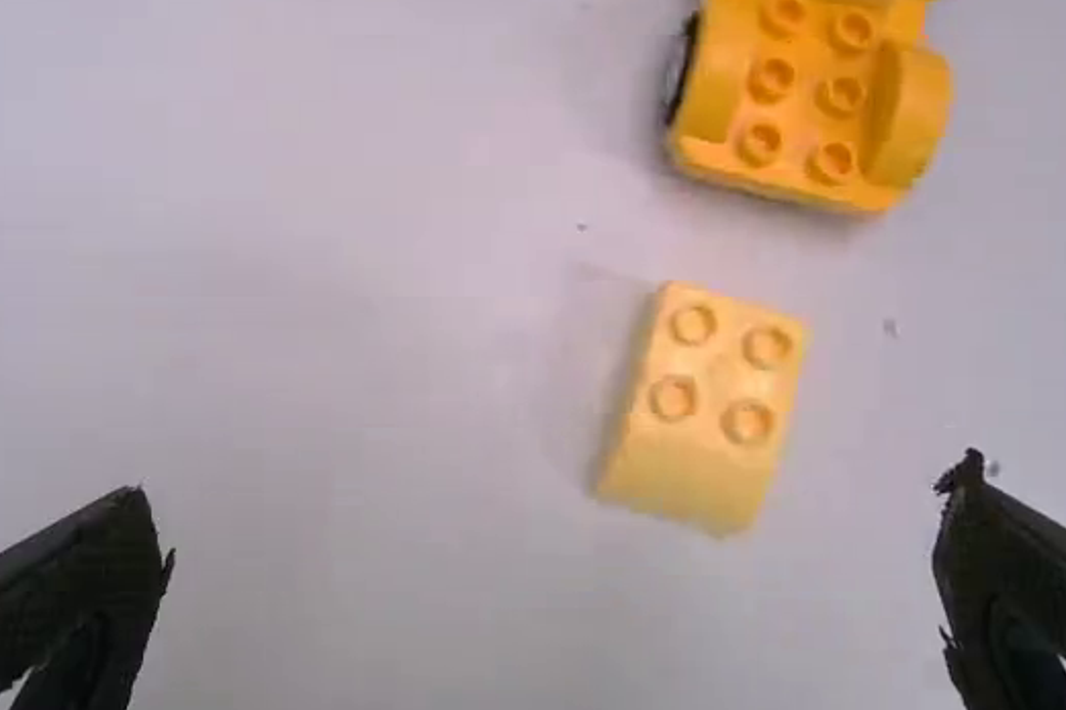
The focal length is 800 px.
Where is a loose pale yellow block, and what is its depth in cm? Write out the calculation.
Location: (704, 406)
Opposite edges: (671, 517), (738, 300)
Apparent span = √((738 - 671)² + (517 - 300)²) = 227 px
True span ≈ 4.8 cm
Distance = focal length · true span / apparent span = 800 · 4.8 / 227 = 16.9 cm
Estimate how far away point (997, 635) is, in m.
0.083
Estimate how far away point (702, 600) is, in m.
0.176
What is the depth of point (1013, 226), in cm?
19.8
